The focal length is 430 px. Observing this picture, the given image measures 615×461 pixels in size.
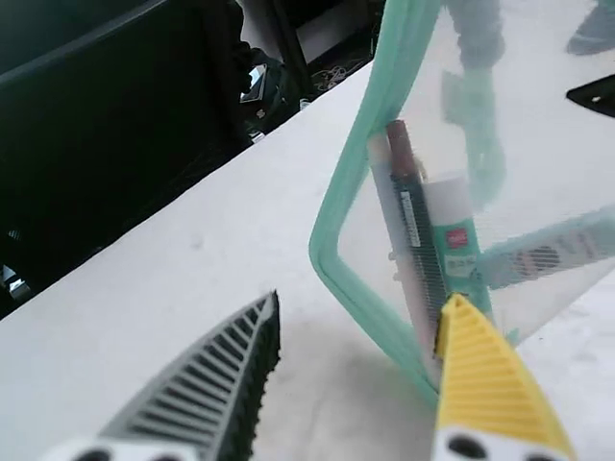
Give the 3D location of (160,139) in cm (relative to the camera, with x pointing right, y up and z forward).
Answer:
(-22.2, 14.2, 65.8)

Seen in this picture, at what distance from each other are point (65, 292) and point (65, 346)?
0.089 metres

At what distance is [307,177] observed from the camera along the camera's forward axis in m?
0.461

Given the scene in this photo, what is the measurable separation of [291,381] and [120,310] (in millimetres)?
215

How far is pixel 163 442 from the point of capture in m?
0.077

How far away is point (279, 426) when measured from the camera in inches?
10.76

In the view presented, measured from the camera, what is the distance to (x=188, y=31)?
61.2cm

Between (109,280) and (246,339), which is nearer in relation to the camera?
(246,339)

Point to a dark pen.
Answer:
[415,231]

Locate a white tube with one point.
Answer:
(452, 206)

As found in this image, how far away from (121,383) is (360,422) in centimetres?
20.6

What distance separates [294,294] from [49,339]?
0.877ft

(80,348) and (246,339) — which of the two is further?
(80,348)

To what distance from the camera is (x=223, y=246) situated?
43.4 centimetres

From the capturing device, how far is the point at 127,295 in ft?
1.433

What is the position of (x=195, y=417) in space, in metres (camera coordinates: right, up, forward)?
(-0.021, -0.035, 0.083)

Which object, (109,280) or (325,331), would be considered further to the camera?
(109,280)

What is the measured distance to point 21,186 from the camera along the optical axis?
22.48 inches

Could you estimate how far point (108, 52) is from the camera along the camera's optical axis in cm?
55.0
